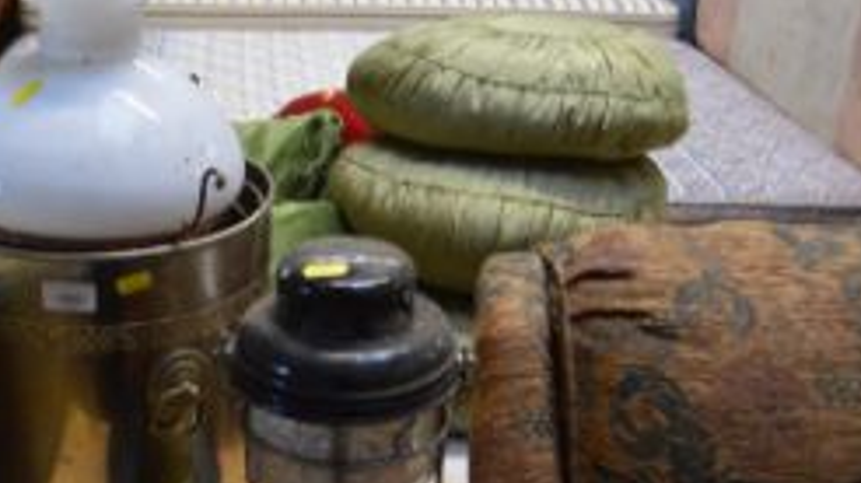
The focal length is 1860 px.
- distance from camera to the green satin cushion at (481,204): 2.14 m
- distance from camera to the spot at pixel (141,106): 1.50 m
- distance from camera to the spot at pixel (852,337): 1.64 m
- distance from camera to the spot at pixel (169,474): 1.58 m
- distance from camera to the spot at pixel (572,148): 2.17 m
